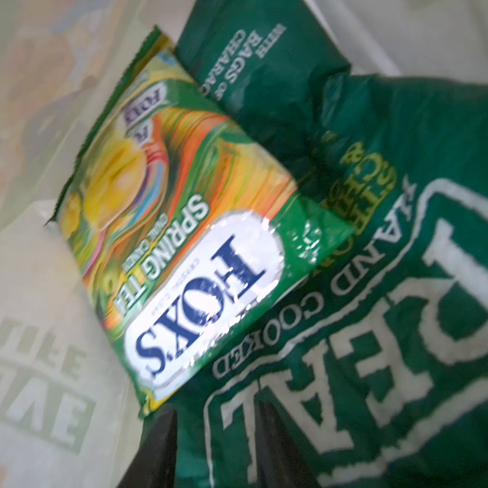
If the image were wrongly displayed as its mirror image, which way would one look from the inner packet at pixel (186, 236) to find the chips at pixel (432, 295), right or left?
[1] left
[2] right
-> [1]
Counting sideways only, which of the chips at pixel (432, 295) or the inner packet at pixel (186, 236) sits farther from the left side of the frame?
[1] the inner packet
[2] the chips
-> [2]
